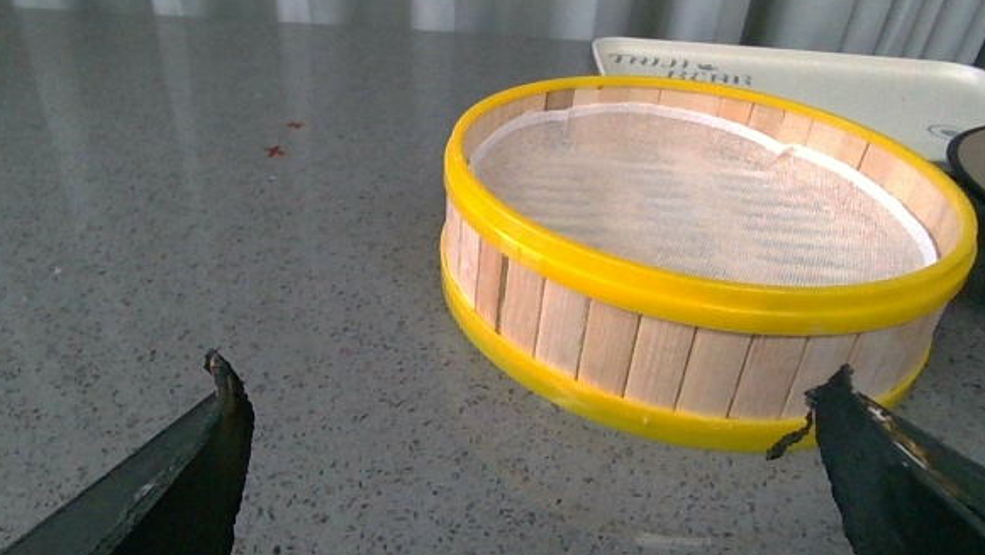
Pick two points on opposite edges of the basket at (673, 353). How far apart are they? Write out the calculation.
Actual size ≈ 18.2 cm
Edges: (449, 201), (936, 323)
Size in pixels = √((936 - 449)² + (323 - 201)²) = 502 px
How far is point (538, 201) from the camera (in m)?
0.330
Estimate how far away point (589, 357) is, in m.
0.236
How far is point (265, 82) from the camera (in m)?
0.567
